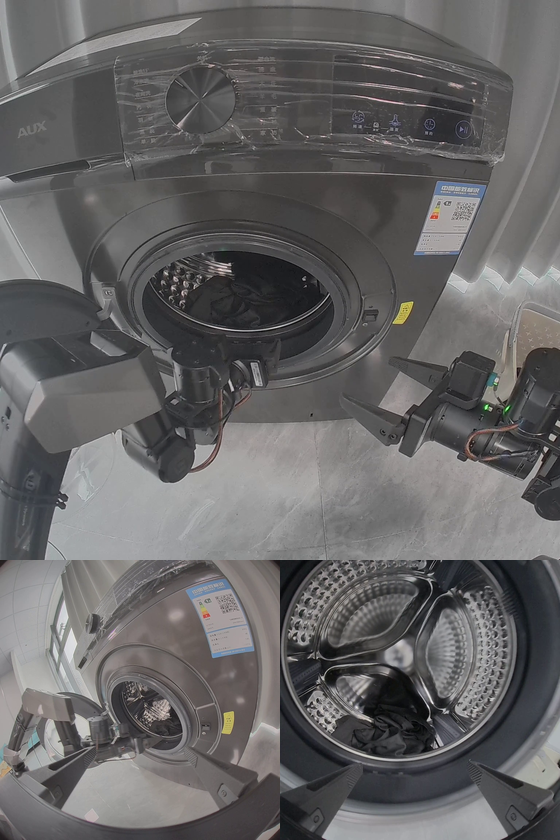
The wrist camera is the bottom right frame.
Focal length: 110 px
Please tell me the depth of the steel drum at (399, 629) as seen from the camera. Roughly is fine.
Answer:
10 in
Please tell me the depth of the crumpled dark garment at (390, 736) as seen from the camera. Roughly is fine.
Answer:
7 in
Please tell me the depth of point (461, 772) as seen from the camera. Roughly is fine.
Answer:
5 in
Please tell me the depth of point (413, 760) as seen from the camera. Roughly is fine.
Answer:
6 in
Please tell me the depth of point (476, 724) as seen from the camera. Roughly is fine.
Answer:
7 in
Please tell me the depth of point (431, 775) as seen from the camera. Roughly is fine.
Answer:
6 in
